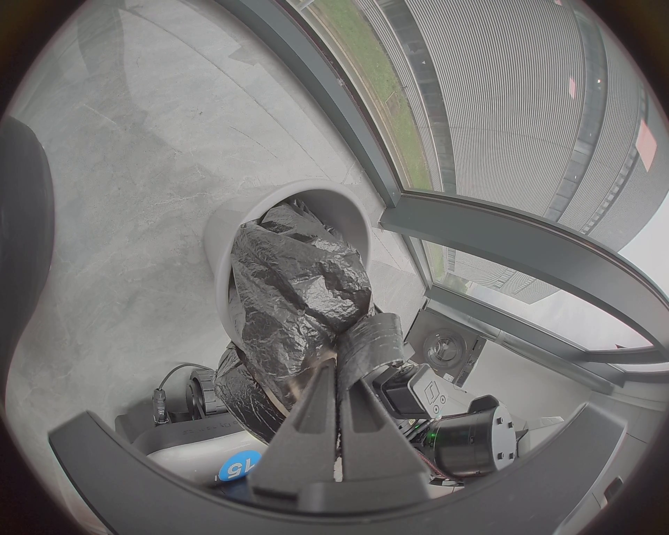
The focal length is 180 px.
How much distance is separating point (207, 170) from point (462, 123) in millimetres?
543

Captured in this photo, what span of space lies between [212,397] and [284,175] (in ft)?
1.660

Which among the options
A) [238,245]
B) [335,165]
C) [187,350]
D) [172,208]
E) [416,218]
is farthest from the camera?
[416,218]

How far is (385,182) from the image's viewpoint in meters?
0.554

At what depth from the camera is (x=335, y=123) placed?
38.0cm

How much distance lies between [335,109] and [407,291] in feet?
4.011

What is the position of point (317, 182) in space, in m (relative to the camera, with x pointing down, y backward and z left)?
(-0.082, -0.162, 0.016)

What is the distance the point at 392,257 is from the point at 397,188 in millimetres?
364

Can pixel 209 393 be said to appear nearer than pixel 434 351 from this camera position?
Yes

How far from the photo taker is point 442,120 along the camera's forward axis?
1.023 feet

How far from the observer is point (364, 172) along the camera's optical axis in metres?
0.531

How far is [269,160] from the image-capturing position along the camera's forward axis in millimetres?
326

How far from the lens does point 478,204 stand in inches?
19.41

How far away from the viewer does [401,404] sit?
0.373 ft

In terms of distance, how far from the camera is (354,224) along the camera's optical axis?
0.246 meters

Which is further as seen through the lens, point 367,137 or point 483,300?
point 483,300

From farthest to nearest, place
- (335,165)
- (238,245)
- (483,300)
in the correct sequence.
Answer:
1. (483,300)
2. (335,165)
3. (238,245)

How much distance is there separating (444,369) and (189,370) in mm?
2030

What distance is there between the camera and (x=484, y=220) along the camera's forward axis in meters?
0.477

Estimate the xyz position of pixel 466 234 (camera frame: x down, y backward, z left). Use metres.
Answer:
(-0.111, -0.504, -0.430)

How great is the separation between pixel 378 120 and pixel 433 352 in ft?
6.508

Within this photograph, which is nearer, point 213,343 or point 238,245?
point 238,245

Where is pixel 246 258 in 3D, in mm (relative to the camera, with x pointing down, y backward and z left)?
(-6, -107, 56)
